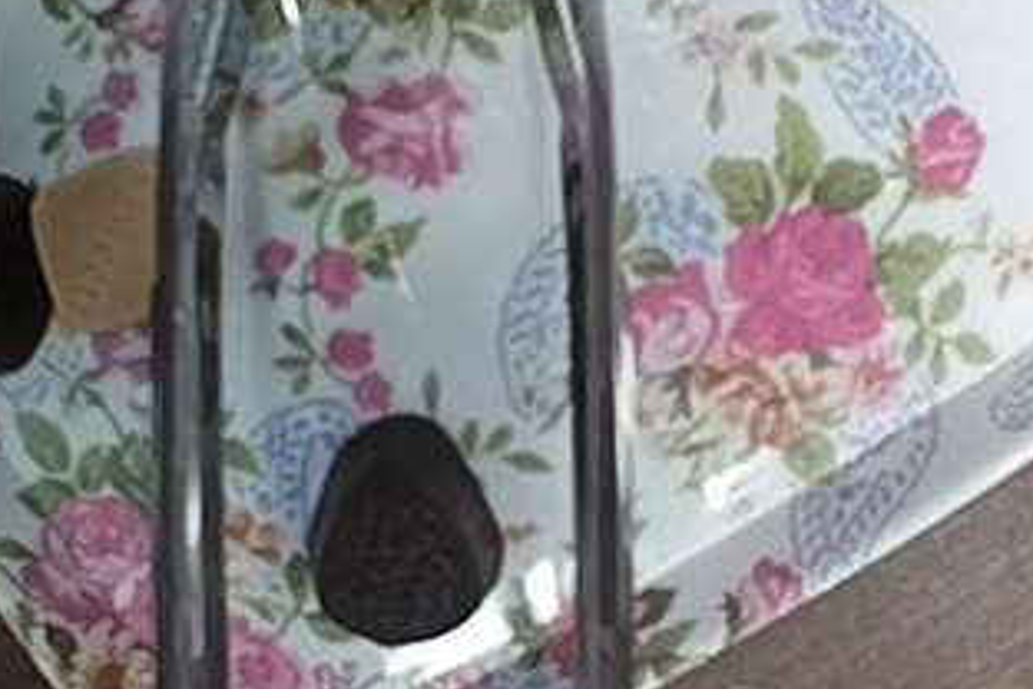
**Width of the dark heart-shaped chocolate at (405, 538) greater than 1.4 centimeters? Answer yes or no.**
yes

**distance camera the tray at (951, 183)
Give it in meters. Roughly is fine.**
About 0.15 meters from the camera.

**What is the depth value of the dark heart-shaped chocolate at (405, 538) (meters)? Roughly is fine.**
It's roughly 0.16 meters from the lens.

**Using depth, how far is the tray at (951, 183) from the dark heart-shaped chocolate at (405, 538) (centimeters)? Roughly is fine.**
10 centimeters or so.

